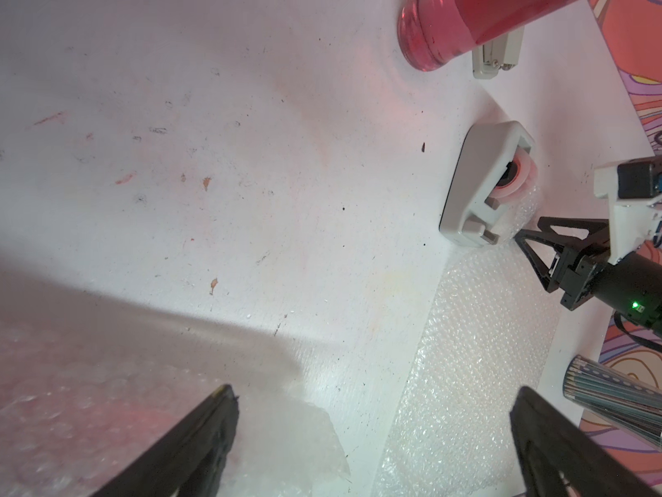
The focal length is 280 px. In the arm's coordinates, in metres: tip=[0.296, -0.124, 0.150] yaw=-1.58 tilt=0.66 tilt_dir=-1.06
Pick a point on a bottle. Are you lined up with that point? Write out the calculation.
Bottle: pixel (441, 28)
Going straight down, the gripper lands at: (269, 292)
Error right in the image: about 0.122 m
Error up in the image: about 0.180 m
Image right, in the arm's axes = (cos(yaw), sin(yaw)) = (cos(-1.58), sin(-1.58)) = (-0.009, -1.000)
Image up, in the arm's axes = (-sin(yaw), cos(yaw)) = (1.000, -0.009)
Move = error right * image right + error up * image up = 0.122 * (-0.009, -1.000) + 0.180 * (1.000, -0.009) = (0.179, -0.124) m
Target = tip + move = (0.296, -0.124) + (0.179, -0.124) = (0.475, -0.248) m
Length of the move = sqrt(0.179^2 + (-0.124)^2) = 0.218 m
Lined up (within 0.02 m)? 0.218 >= 0.02, so no
